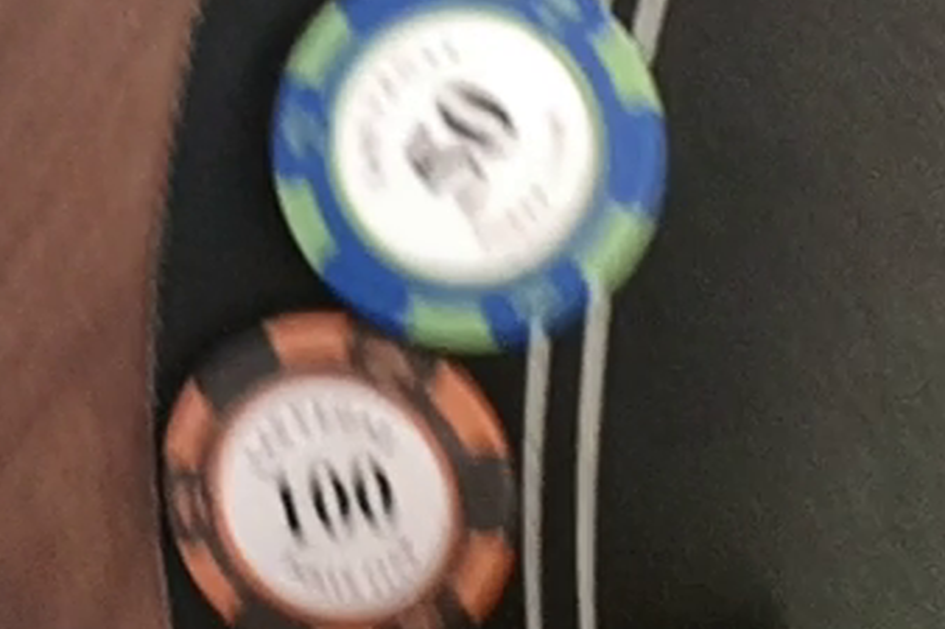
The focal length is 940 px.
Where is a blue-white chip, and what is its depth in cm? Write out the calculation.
Position in the image: (465, 132)
Edges: (317, 268), (619, 27)
Span in pixels = √((619 - 317)² + (268 - 27)²) = 386 px
Actual span ≈ 4.0 cm
Depth = focal length × actual span / span in pixels = 940 × 4.0 / 386 = 9.7 cm
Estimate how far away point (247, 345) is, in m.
0.102
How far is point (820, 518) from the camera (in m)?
0.098
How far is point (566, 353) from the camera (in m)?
0.103
